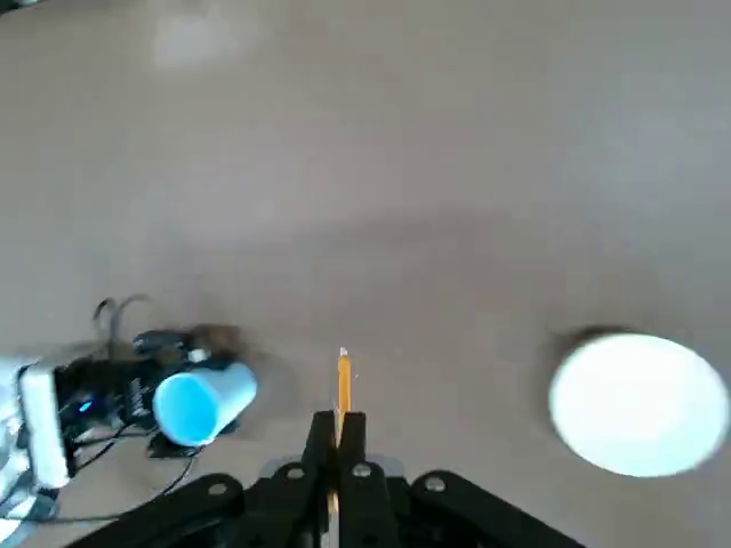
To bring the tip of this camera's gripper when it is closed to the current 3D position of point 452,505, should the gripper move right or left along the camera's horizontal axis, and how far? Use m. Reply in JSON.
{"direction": "right", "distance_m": 0.027}

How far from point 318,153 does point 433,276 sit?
16.6 centimetres

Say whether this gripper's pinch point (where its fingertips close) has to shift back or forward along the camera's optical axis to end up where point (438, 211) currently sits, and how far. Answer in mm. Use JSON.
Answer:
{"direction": "forward", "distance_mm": 256}

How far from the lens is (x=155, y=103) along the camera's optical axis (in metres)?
0.486

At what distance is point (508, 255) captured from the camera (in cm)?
39.9

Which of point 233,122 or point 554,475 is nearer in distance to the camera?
point 554,475

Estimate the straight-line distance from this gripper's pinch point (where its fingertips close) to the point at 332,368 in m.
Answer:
0.325

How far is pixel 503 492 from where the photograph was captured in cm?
44.2

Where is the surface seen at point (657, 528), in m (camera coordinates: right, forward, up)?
(0.266, 0.402, -0.231)

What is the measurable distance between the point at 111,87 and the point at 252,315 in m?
0.308

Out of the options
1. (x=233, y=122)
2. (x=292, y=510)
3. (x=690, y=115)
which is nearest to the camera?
(x=292, y=510)

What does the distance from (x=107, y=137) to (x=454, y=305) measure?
440 millimetres

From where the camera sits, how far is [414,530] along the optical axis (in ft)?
0.325

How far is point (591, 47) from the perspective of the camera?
35.0cm

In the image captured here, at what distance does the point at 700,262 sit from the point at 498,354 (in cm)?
18.0

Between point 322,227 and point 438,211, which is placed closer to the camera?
point 438,211

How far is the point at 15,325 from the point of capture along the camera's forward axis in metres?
0.621

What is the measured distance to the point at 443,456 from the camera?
1.493ft

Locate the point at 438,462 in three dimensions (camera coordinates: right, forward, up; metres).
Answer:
(0.074, 0.458, -0.195)

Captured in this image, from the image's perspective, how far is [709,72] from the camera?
330mm

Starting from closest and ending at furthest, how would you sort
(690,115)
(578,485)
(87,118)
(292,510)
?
(292,510) < (690,115) < (578,485) < (87,118)

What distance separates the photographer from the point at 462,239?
1.345 ft

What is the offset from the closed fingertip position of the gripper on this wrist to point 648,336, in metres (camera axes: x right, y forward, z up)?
(0.225, 0.183, 0.008)

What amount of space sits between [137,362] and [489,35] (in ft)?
1.555

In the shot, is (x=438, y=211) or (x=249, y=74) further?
(x=249, y=74)

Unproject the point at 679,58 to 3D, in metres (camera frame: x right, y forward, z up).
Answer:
(0.237, 0.334, 0.165)

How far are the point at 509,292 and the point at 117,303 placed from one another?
47.0 centimetres
